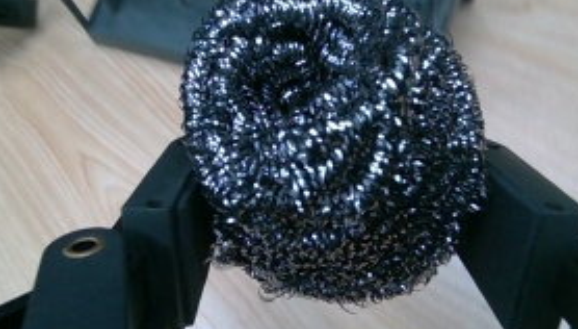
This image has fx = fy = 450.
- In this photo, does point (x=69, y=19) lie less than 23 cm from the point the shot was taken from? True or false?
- false
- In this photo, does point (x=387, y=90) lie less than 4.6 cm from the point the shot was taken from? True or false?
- false
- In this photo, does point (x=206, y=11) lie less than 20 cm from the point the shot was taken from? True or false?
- false
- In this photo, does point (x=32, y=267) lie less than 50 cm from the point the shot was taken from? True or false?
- true
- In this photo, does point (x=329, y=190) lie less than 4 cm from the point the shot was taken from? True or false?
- false
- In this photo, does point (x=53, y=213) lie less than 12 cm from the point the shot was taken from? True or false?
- false
